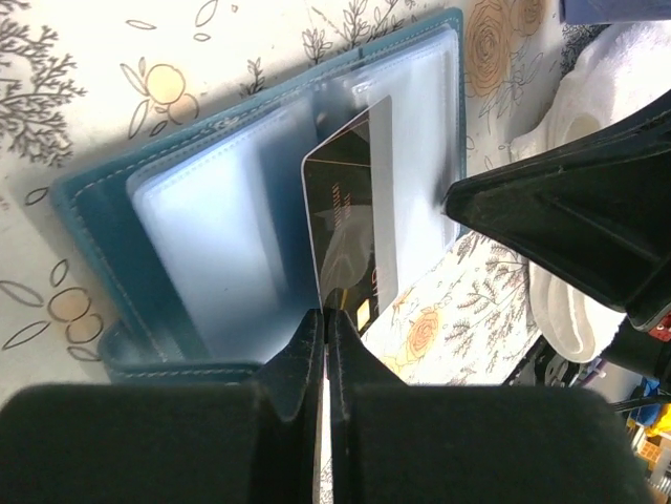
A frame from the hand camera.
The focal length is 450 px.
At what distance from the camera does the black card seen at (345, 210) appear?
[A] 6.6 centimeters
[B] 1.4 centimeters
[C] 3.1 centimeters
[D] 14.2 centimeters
[D]
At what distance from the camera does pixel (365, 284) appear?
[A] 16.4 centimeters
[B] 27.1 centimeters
[A]
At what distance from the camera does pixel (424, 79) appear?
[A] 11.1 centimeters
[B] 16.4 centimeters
[B]
